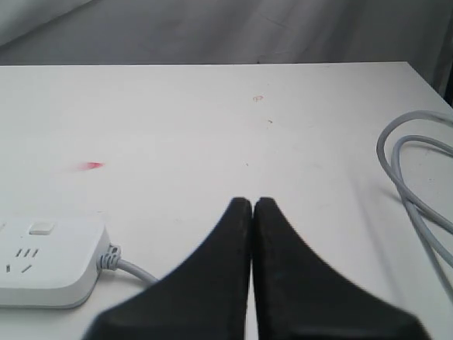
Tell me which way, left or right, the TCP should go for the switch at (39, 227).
Left

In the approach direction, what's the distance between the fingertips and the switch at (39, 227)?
17.1 cm

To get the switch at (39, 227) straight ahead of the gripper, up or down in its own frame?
Down

